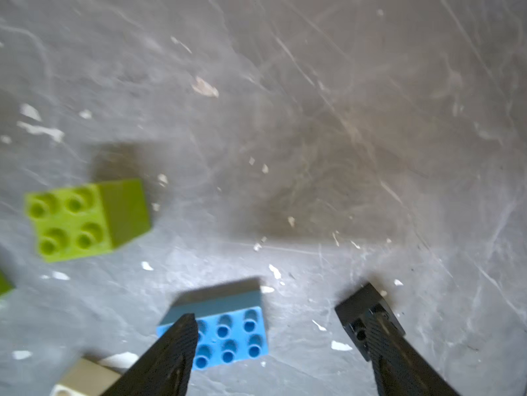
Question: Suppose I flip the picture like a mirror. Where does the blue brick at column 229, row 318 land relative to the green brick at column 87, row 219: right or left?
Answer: left

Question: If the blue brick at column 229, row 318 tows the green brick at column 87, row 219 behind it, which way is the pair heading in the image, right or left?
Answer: right

